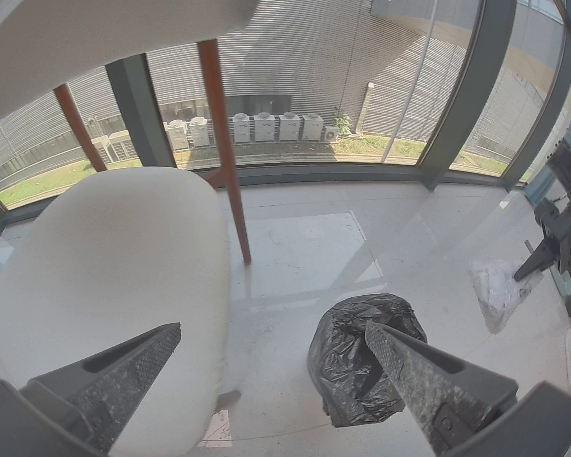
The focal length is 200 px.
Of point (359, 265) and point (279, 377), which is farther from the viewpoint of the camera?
point (359, 265)

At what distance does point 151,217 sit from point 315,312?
1.754ft

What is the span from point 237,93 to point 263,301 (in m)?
0.742

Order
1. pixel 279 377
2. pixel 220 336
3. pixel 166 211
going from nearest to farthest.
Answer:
pixel 220 336, pixel 166 211, pixel 279 377

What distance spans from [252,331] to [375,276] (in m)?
0.470

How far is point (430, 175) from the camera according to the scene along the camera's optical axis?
103.9cm

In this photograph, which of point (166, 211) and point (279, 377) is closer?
point (166, 211)

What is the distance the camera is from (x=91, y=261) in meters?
0.163

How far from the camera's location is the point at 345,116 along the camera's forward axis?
0.798 meters

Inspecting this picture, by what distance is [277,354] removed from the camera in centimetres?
49.9

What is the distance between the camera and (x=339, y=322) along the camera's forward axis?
34.5cm

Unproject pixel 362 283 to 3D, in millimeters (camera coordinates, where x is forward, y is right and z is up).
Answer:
(665, 273, -191)

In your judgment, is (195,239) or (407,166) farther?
(407,166)

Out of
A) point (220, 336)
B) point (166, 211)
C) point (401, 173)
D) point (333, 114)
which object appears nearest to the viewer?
point (220, 336)

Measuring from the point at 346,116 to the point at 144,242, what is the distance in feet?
2.990

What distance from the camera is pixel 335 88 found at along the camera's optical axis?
2.267 ft

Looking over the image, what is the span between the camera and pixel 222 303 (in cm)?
17.6

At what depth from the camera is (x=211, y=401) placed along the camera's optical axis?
0.400ft

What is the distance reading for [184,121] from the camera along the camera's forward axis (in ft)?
2.174

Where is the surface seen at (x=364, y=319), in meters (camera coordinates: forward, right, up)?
(0.344, 0.154, -0.171)

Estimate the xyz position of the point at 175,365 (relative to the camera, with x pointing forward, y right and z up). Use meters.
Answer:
(0.127, -0.089, -0.115)

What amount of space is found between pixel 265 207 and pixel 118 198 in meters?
0.622

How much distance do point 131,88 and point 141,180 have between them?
0.424 m
